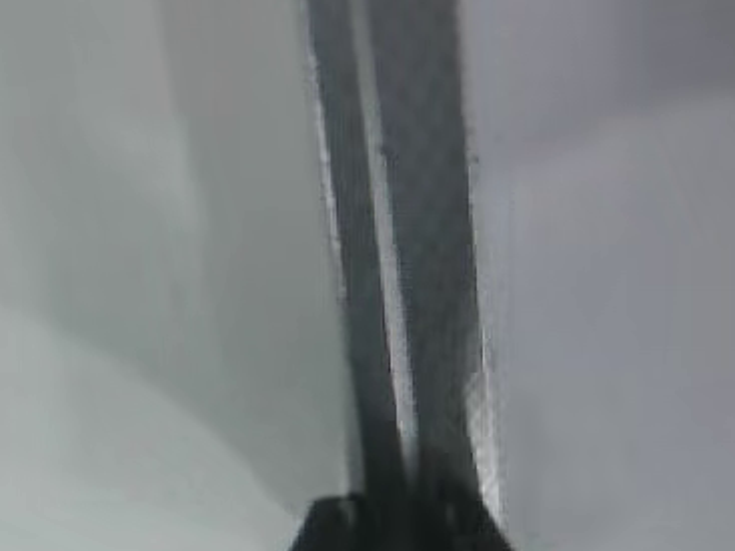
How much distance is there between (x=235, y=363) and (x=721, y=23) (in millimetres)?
80

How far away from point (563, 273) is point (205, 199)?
0.05m

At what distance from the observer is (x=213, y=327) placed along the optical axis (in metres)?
0.14

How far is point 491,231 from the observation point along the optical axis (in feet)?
0.42

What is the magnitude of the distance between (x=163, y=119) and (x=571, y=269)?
0.192 feet

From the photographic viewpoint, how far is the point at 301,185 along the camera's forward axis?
13.3 centimetres

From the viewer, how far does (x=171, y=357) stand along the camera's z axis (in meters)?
0.14

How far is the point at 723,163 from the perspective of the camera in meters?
0.13

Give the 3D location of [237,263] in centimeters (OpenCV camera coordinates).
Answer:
(-1.8, -0.2, 13.8)

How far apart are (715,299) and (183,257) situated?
0.07 metres

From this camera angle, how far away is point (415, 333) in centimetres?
12.5

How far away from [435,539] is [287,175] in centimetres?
5.4

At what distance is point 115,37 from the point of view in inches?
5.13

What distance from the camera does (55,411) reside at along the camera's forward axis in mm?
144

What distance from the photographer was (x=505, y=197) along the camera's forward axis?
0.13m

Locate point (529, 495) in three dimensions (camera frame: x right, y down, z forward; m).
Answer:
(0.024, 0.032, 0.143)

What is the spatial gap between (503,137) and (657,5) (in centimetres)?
2.5

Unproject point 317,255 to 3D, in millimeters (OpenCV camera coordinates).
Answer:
(-7, -3, 136)
